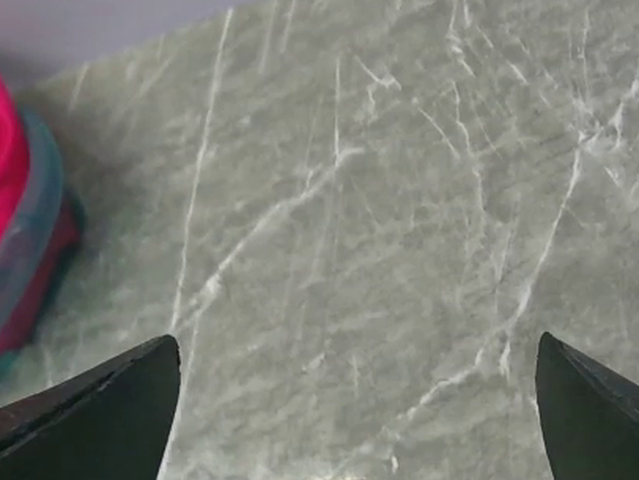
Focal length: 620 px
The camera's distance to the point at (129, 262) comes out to 0.50 m.
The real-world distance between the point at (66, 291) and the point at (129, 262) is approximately 0.06 m.
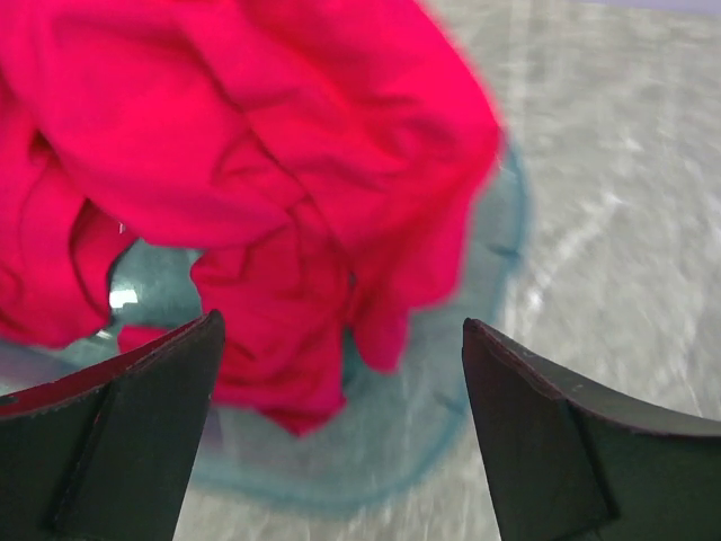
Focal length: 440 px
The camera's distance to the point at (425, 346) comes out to 0.34 m.
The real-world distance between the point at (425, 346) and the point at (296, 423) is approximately 0.12 m.
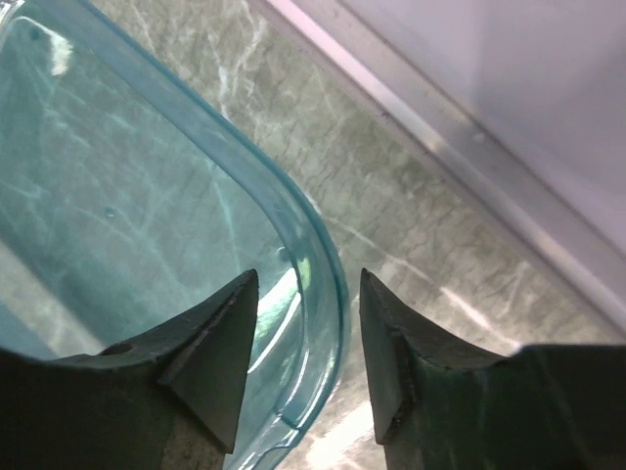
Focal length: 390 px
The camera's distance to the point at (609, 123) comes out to 0.18 m.
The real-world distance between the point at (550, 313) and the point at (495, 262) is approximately 0.04 m.
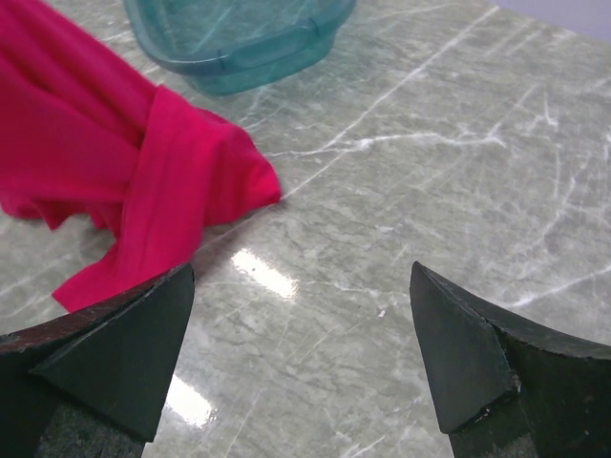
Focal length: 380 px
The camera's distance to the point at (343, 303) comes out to 0.35 m.
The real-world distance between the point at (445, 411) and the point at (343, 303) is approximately 0.24 m.
